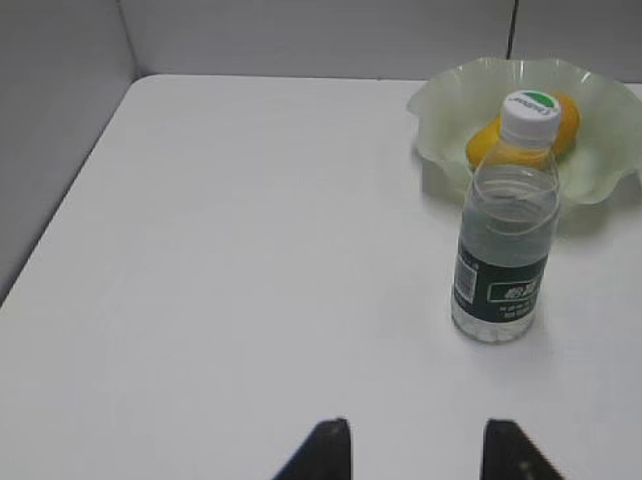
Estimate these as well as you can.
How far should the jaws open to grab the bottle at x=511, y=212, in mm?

54 mm

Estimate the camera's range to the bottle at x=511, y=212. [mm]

373 mm

